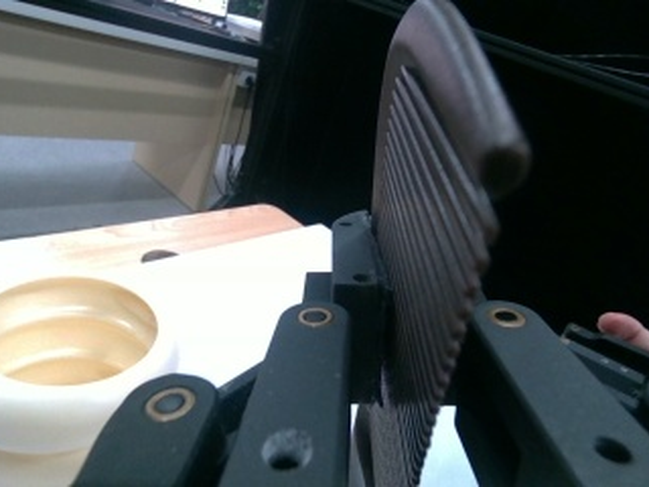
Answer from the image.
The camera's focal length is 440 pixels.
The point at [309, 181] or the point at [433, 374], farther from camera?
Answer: point at [309, 181]
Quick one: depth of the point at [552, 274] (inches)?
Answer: 43.5
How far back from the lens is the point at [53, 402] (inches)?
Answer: 7.1
